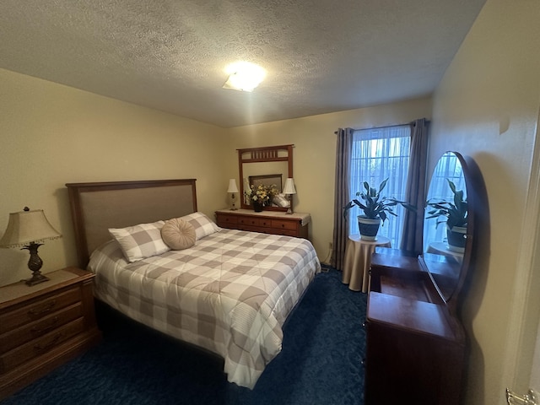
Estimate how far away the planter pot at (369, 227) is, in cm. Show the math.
Edges: (365, 215), (365, 240)
Real span: about 31.3 cm
Span in the image = 240 - 215 = 25 px
Focal length: about 210 px
Distance = focal length * real span / span in the image = 210 * 31.3 / 25 = 262.9 cm
